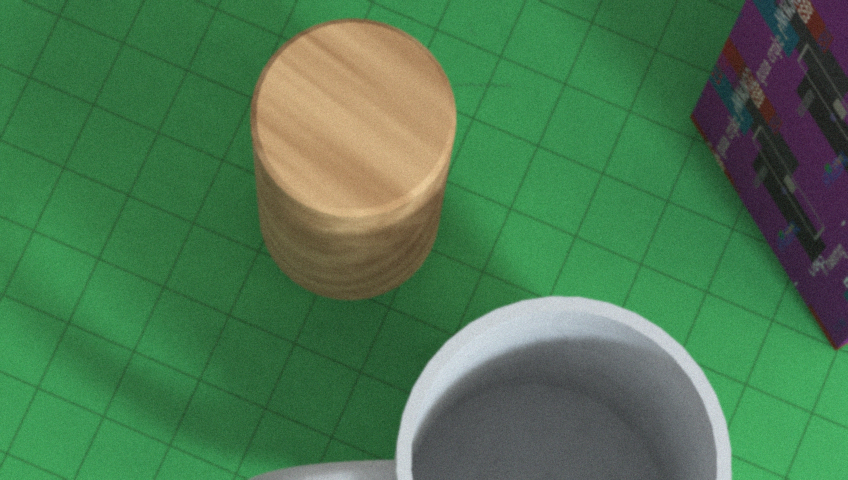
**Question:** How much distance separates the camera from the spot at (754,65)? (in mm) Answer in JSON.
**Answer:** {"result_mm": 627}

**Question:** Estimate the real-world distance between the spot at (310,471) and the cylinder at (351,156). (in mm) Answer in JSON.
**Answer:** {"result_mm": 67}

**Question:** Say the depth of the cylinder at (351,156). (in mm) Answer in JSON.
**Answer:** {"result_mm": 603}

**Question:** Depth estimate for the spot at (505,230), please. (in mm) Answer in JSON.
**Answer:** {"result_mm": 693}

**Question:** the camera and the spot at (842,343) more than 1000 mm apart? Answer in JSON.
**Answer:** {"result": false}

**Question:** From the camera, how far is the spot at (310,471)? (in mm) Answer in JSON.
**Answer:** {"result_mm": 598}

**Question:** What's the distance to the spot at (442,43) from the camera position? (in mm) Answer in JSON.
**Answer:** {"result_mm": 703}

